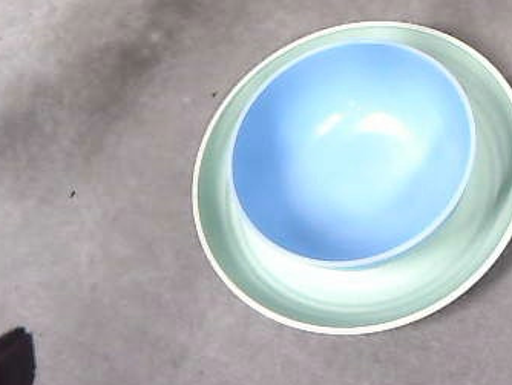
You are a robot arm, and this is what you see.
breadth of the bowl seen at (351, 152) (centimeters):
13.3
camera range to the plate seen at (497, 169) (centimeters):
39.7
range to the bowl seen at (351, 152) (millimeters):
433
